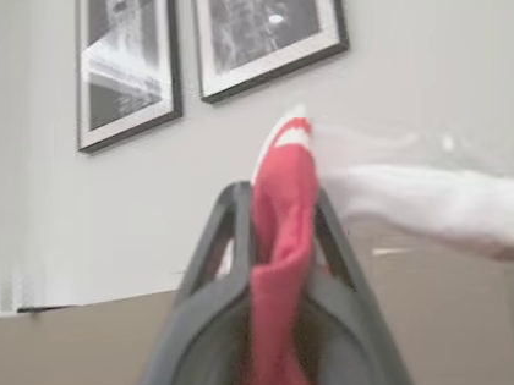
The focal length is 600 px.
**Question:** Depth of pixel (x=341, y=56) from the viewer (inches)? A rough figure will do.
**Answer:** 50 inches

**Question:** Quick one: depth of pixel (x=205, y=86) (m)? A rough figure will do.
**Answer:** 1.43 meters

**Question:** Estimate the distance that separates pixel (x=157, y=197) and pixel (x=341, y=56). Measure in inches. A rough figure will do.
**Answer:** 23 inches

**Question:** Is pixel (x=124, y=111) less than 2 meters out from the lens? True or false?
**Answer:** True

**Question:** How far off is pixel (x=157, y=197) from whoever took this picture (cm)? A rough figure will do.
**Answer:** 152 centimeters

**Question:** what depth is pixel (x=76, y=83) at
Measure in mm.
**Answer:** 1747 millimeters

